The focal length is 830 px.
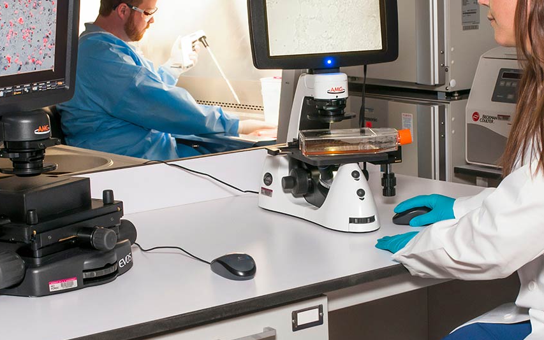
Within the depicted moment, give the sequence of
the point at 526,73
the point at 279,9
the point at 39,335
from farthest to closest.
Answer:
the point at 279,9
the point at 526,73
the point at 39,335

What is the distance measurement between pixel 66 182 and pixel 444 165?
4.69 ft

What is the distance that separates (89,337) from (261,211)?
835mm

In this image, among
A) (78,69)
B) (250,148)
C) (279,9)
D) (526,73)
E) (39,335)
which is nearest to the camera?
(39,335)

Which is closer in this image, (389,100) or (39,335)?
(39,335)

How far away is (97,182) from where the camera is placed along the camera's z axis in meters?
2.03

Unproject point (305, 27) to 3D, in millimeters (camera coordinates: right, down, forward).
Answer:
(80, -345, 2004)

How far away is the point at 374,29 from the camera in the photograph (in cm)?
206

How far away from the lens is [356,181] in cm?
186

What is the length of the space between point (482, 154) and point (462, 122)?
0.14 meters

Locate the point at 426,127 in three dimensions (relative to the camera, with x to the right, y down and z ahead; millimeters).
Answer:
(496, -138, 2667)

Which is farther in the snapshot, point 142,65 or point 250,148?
point 142,65

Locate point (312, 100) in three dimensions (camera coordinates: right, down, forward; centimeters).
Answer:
(10, -17, 200)

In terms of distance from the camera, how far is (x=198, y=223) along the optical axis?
6.56ft

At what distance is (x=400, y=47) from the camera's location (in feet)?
8.81

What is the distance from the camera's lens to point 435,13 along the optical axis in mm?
2557

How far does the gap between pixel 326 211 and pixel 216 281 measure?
1.36ft

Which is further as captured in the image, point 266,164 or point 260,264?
point 266,164

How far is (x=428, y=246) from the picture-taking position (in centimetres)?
158

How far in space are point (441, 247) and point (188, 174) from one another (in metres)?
0.83

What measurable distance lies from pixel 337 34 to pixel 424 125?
0.75 m

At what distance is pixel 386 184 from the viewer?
2032mm

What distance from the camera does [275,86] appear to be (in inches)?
121
